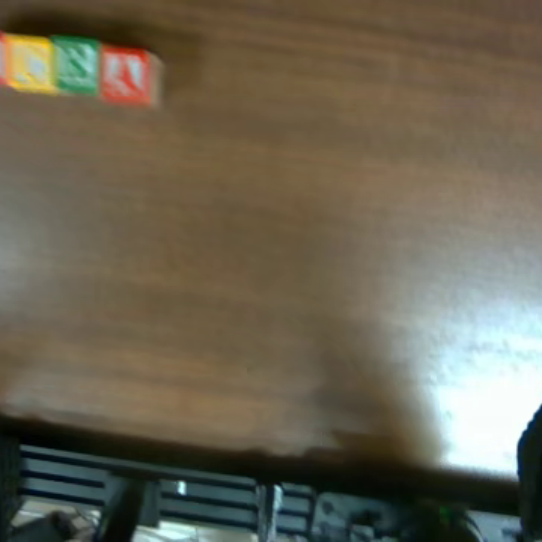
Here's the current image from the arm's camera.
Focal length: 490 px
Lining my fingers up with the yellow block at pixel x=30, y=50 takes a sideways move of 13.6 centimeters to the left.
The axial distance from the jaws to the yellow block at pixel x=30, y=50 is 26.4 centimeters.
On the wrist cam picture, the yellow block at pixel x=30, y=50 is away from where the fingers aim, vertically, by 7.0 centimeters up.
